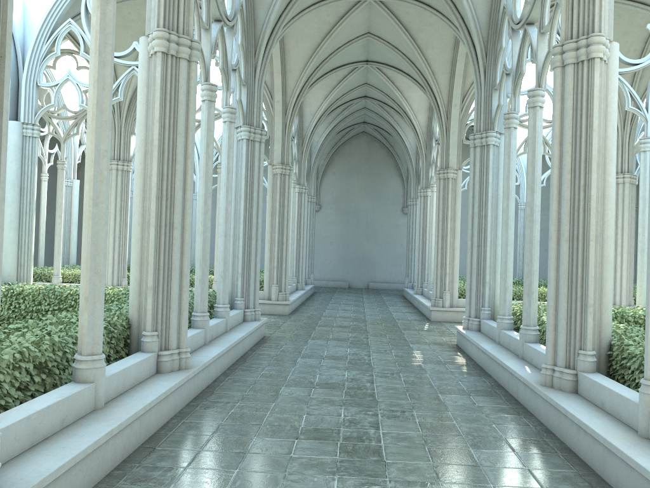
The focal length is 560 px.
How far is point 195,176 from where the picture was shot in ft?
79.8

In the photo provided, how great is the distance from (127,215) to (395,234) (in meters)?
15.1

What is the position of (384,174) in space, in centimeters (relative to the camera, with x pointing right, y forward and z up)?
(296, 2804, 346)

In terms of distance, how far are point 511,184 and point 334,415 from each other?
197 inches

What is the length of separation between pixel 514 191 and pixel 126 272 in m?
11.1

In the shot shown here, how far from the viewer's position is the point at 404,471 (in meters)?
4.47

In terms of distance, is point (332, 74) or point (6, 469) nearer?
point (6, 469)

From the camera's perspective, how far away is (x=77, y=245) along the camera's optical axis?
94.8ft

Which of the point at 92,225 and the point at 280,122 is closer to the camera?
the point at 92,225

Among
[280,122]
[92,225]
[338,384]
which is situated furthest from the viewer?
[280,122]

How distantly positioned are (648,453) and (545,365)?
2.06 metres

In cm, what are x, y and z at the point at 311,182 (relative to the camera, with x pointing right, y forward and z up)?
(-57, 2351, 258)

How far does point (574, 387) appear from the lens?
581 cm

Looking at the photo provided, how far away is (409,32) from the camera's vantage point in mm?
14096

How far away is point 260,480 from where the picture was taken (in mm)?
4214

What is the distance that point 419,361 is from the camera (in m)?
9.13

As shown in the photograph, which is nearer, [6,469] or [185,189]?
[6,469]

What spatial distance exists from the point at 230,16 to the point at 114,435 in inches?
284

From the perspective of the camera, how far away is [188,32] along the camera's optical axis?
6398 millimetres

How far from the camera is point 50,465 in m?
3.45

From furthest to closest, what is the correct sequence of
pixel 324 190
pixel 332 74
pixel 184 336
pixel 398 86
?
pixel 324 190, pixel 398 86, pixel 332 74, pixel 184 336

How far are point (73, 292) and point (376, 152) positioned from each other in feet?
66.1

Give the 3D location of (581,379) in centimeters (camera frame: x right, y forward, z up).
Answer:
(260, 571, -138)
